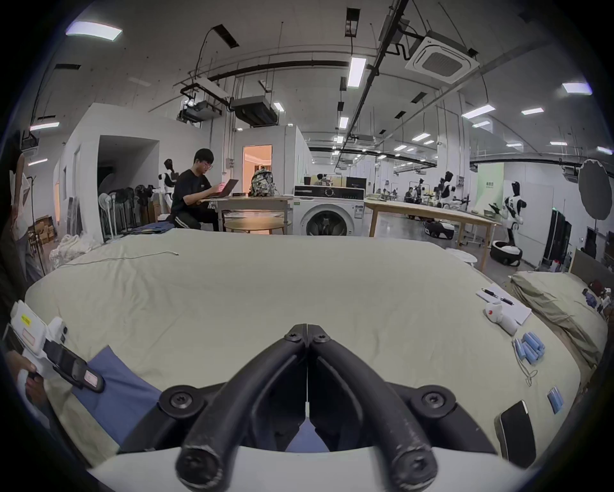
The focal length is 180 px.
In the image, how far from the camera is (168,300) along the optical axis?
0.371 metres

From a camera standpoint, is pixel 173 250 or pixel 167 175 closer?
pixel 173 250

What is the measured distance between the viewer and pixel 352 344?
306 mm

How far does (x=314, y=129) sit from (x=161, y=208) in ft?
24.499

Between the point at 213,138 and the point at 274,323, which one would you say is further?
the point at 213,138

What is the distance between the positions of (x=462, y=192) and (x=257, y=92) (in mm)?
8811

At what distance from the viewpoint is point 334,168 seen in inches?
314.59

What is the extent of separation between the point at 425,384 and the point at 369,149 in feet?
30.788

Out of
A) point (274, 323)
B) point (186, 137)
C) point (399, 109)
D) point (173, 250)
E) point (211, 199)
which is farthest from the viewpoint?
point (399, 109)

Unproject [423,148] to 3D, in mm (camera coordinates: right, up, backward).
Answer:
(5631, 4691, -6763)

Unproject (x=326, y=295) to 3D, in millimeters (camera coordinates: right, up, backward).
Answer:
(51, -129, -460)

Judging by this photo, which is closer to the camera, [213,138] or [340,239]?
[340,239]

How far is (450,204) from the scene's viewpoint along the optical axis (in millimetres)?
3214

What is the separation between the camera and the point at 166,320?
0.308 metres

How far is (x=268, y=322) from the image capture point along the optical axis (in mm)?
358

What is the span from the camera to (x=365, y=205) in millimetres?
1460

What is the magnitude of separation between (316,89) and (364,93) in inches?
131.72

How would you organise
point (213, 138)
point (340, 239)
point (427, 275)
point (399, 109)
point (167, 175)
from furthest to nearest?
point (399, 109) → point (213, 138) → point (167, 175) → point (340, 239) → point (427, 275)

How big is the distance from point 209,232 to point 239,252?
0.438m

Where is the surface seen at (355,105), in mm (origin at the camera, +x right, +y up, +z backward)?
(2312, 6702, -6790)

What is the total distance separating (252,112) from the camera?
14.598ft

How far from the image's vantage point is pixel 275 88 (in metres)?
5.590

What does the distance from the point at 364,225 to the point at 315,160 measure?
7.571m
